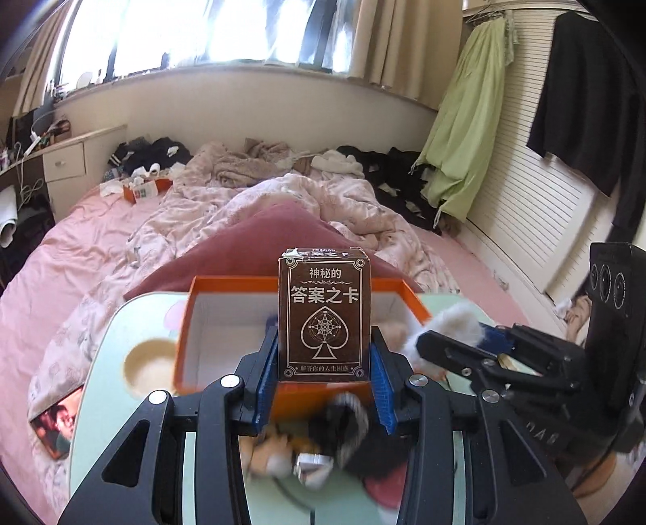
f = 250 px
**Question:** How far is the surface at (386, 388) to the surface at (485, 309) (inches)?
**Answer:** 31.4 inches.

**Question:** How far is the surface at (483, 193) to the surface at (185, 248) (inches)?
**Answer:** 47.8 inches.

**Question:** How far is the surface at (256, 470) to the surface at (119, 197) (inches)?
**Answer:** 45.9 inches.

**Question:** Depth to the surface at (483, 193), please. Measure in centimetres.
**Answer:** 95.0 centimetres.

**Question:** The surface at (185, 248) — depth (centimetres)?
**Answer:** 55.6 centimetres.

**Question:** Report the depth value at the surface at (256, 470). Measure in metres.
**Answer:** 0.128 metres.

